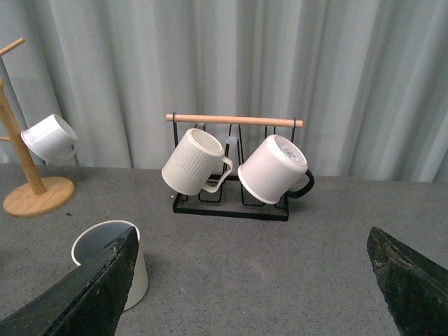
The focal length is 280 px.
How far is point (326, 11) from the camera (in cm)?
53.5
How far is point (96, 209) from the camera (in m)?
0.564
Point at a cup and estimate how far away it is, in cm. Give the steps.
Location: (187, 171)
Endpoints: (181, 192), (216, 139)
Apparent span = √((216 − 181)² + (192 − 139)²) = 64 px
Actual span ≈ 11.5 cm
Depth = focal length × actual span ÷ apparent span = 280 × 11.5 ÷ 64 = 50.3 cm
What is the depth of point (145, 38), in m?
0.543
